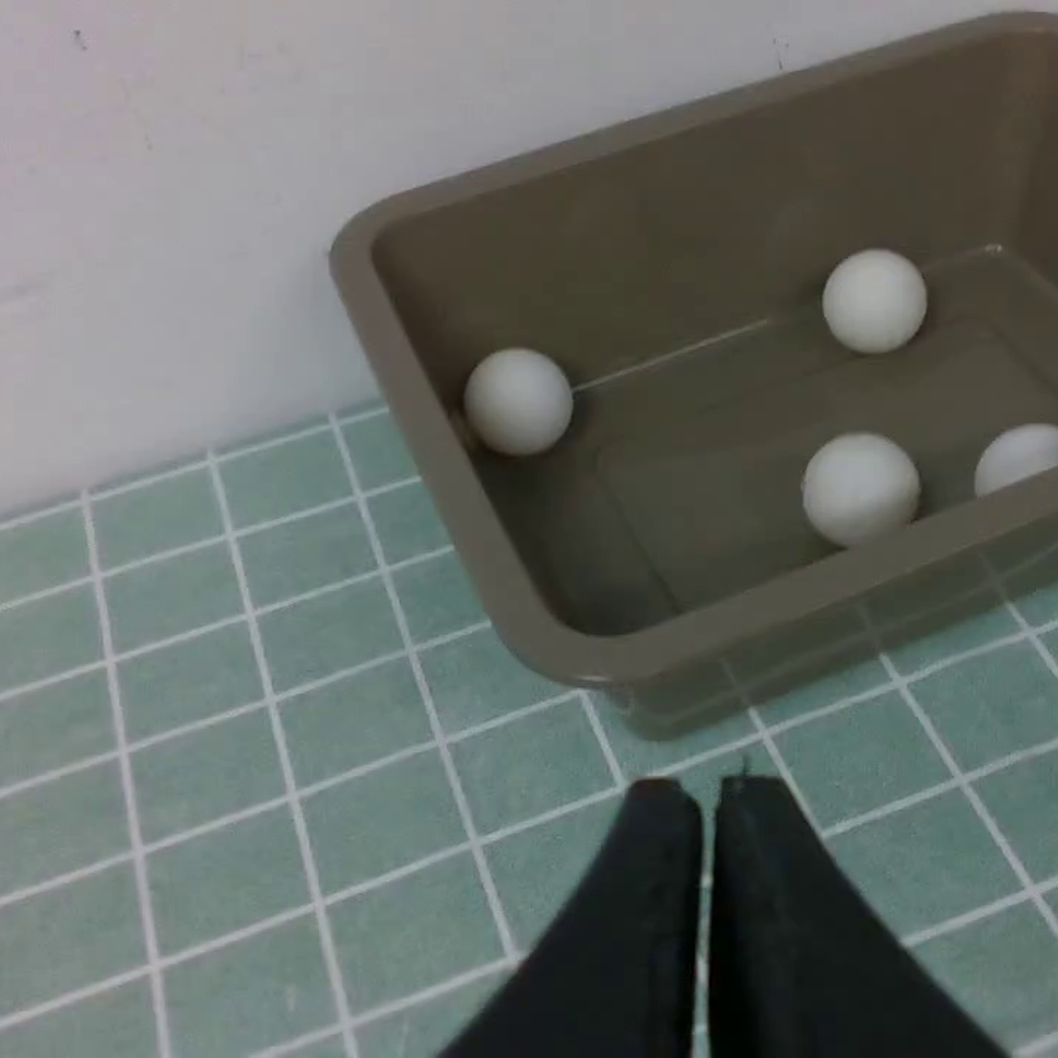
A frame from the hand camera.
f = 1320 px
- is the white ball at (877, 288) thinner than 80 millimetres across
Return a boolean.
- true
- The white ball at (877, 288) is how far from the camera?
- roughly 19.0 inches
